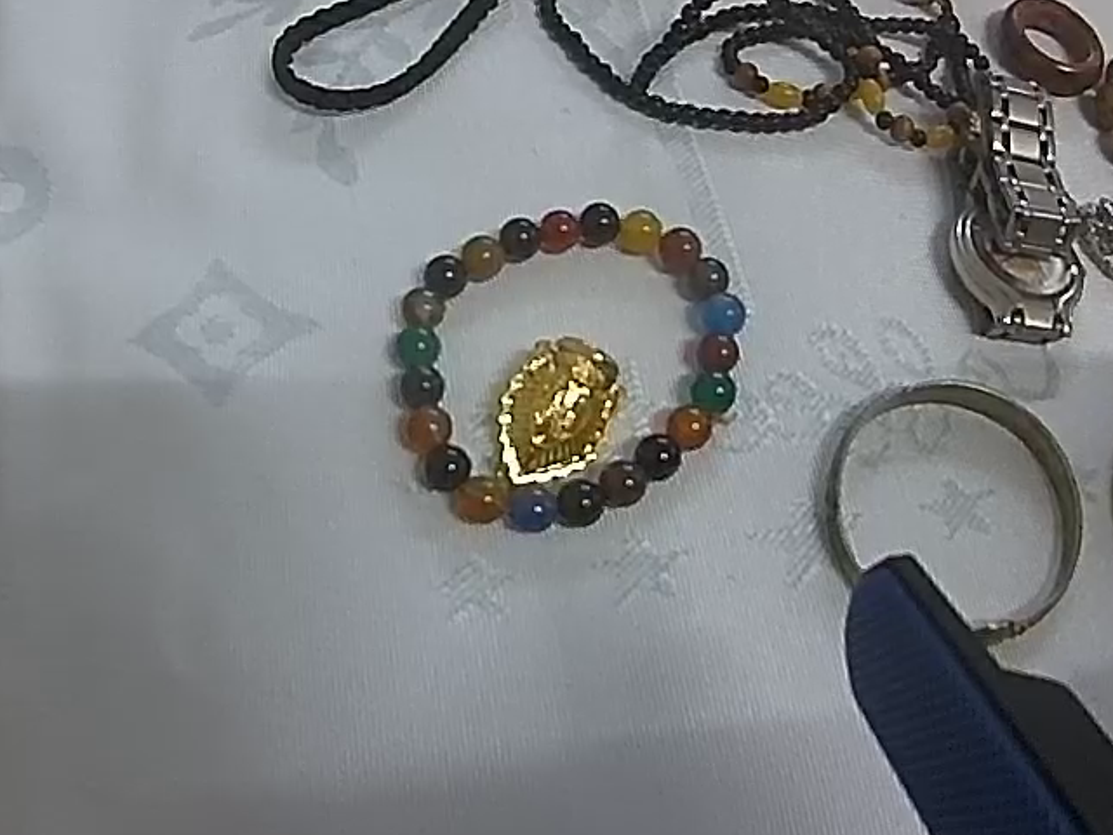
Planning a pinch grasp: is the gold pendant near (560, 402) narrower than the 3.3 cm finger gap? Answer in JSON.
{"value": true}

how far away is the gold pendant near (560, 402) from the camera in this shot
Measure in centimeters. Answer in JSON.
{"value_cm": 17.8}

